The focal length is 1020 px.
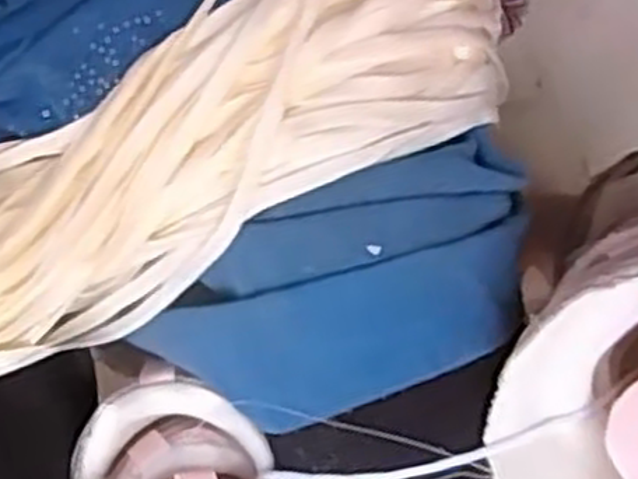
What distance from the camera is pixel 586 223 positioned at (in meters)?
0.55

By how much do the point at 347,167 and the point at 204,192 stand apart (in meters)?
0.06

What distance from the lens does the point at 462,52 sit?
0.41m

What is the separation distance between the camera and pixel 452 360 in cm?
39.6

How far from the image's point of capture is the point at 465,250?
1.350 feet

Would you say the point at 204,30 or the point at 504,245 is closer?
the point at 204,30

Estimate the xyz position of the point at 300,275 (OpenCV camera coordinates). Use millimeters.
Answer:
(-8, 14, 393)

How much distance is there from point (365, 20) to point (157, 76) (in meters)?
0.08

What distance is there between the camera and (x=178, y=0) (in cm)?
38.2

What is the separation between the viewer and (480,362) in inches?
15.90

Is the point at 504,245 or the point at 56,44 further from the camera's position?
the point at 504,245

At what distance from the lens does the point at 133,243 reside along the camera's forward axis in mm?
399

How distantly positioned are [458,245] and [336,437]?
0.288 ft

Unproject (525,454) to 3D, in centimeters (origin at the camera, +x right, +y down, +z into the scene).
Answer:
(7.9, 8.3, 41.7)

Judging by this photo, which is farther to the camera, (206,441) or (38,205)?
(206,441)

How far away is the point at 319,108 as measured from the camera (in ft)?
1.28

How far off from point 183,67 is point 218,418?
0.471 ft

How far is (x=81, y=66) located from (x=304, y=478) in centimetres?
18.1

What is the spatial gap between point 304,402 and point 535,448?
0.10m

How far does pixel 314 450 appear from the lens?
0.40m

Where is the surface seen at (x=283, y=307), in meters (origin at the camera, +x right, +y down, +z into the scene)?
(-0.014, 0.026, 0.391)
